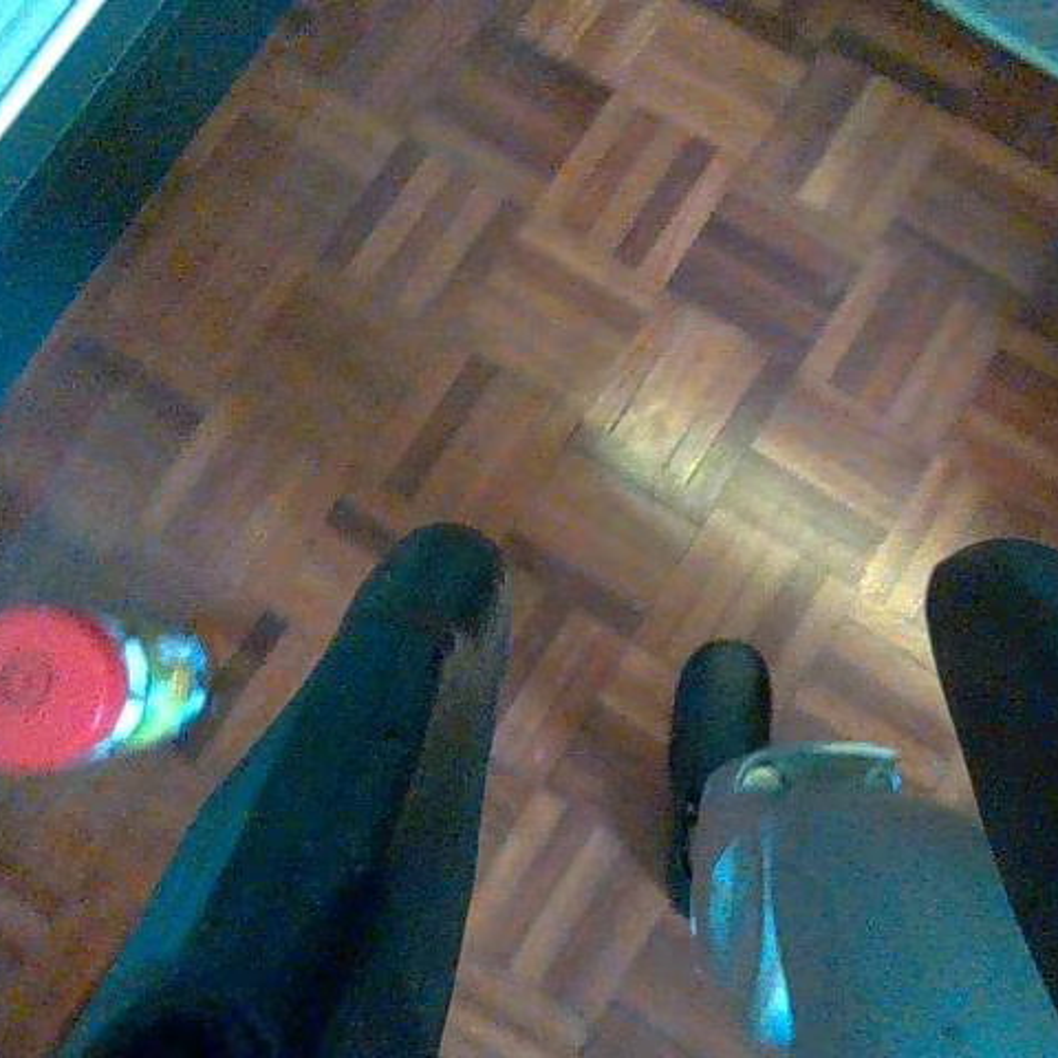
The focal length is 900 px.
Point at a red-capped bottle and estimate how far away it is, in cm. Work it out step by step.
Position in the image: (49, 688)
Opposite edges: (81, 613), (81, 761)
Size in pixels = 761 - 613 = 148 px
Physical size ≈ 9.2 cm
Depth = focal length * physical size / size in pixels = 900 * 9.2 / 148 = 55.9 cm
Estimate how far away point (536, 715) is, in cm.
64.4
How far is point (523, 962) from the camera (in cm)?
63.2
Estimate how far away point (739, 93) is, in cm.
71.7
